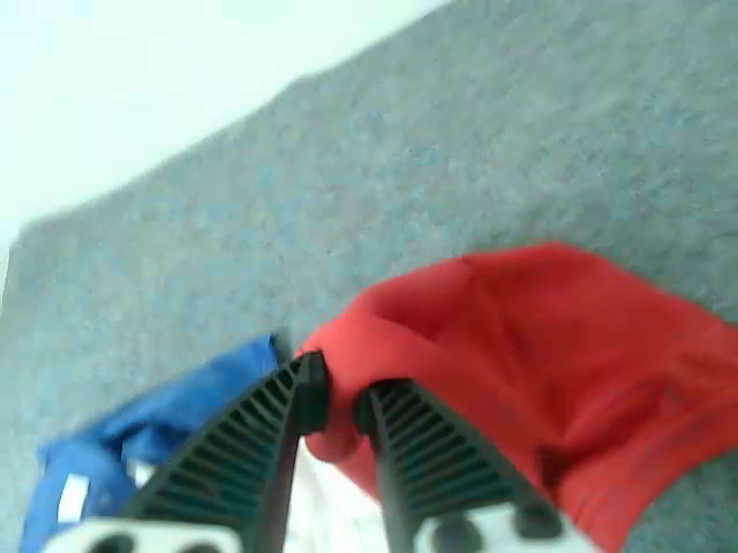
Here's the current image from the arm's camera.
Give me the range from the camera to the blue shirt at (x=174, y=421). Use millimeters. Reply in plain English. The camera is 313 mm from the blue shirt at (x=174, y=421).
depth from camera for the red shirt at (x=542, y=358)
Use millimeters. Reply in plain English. 271 mm or so.
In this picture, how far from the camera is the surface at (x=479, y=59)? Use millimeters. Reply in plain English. Somewhere near 411 mm.
